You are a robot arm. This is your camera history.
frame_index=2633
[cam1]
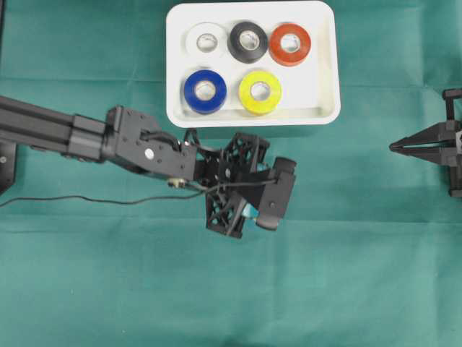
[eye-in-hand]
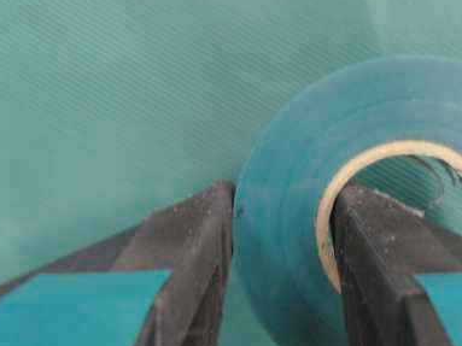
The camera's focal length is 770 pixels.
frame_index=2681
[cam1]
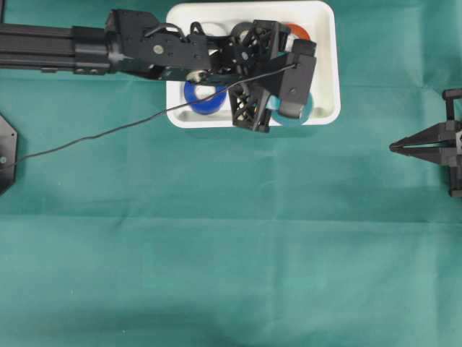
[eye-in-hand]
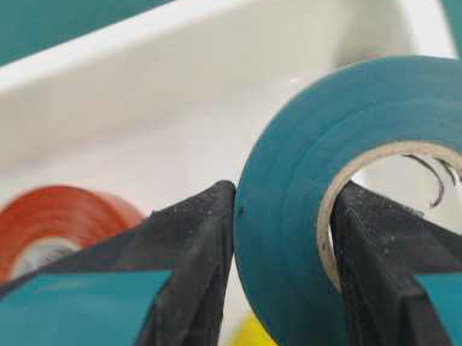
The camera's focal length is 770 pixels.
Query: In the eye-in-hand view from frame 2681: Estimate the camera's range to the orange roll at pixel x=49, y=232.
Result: Around 26.7 cm.
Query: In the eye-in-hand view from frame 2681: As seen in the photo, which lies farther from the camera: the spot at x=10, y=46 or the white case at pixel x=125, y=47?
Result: The spot at x=10, y=46.
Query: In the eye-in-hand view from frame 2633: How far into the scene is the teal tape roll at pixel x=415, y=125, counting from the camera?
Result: Around 13.8 cm.
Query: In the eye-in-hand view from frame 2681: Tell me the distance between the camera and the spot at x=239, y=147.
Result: Around 26.8 cm.
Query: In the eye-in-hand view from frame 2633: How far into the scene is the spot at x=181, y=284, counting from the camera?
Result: Around 11.0 cm.
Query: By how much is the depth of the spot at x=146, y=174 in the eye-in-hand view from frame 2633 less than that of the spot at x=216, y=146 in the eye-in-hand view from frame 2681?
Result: 6.4 cm.
